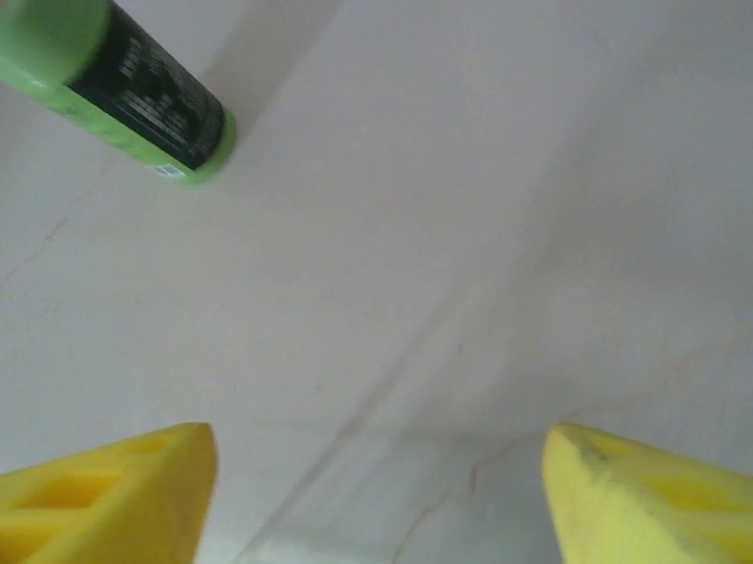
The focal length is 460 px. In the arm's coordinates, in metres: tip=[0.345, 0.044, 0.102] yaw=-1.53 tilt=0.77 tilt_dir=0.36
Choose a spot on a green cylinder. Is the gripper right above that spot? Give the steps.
Green cylinder: pixel (77, 55)
Going straight down, the gripper lands at: (447, 426)
Error right in the picture ≈ -0.113 m
Error up in the picture ≈ 0.127 m
Picture right, in the arm's axes = (cos(yaw), sin(yaw)) = (cos(-1.53), sin(-1.53)) = (0.041, -0.999)
Picture up, in the arm's axes = (-sin(yaw), cos(yaw)) = (0.999, 0.041)
Move = error right × picture right + error up × picture up = -0.113 × (0.041, -0.999) + 0.127 × (0.999, 0.041) = (0.122, 0.118) m
Goal = tip + move = (0.345, 0.044) + (0.122, 0.118) = (0.467, 0.162) m
Length of the move = √(0.122² + 0.118²) = 0.170 m
Lined up (within 0.02 m)? 0.170 ≥ 0.02, so no
